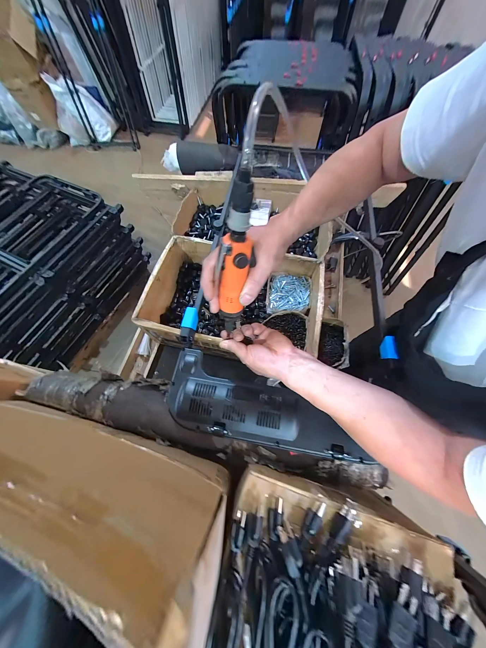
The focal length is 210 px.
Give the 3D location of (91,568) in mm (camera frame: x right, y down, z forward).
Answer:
(-98, 158, 134)

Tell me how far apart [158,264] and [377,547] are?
810 millimetres

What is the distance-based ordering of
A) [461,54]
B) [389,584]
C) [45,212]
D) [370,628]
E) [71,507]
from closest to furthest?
[71,507], [370,628], [389,584], [461,54], [45,212]

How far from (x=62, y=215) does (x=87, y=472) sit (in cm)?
178.8

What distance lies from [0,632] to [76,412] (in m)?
0.436

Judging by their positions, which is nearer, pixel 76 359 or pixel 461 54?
pixel 461 54

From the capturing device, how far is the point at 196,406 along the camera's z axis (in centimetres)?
42.9

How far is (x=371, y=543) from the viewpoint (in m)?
0.338

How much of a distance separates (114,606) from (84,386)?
49.9cm

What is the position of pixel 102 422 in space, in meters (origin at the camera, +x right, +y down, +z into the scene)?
(-0.325, 0.226, 0.478)

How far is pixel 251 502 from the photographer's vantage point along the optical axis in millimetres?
356

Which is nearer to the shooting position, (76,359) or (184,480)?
(184,480)

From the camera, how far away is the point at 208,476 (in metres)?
0.370

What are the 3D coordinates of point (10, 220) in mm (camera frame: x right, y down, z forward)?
(-1398, -619, 1245)

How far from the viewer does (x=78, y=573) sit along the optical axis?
0.420 feet

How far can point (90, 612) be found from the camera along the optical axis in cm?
11.5

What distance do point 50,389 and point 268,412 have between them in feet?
1.715

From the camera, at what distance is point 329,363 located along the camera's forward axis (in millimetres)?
670

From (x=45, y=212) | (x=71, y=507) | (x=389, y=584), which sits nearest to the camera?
(x=71, y=507)

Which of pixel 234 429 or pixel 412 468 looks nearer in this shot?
pixel 412 468

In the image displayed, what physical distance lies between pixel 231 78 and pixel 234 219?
972mm

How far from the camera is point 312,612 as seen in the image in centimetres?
27.7

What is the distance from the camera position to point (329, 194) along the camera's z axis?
1.069 ft
